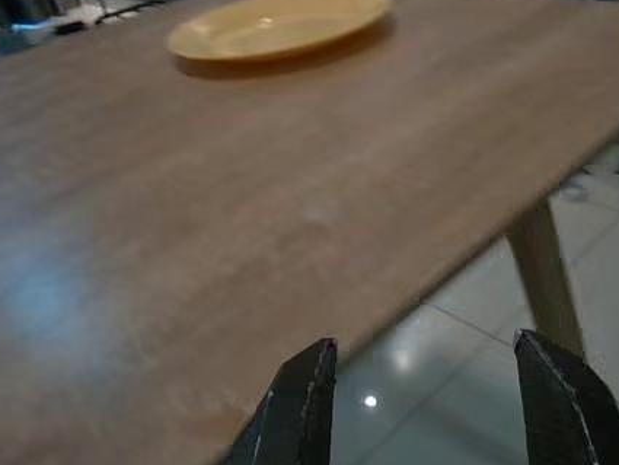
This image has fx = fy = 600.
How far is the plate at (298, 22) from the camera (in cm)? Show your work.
Actual size ≈ 19.0 cm
Opposite edges: (168, 48), (392, 4)
Apparent size = √((392 - 168)² + (48 - 4)²) = 228 px
Depth = focal length × actual size / apparent size = 600 × 19.0 / 228 = 50.0 cm
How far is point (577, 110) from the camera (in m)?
0.318
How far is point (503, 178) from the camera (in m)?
0.271
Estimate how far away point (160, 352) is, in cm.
20.8
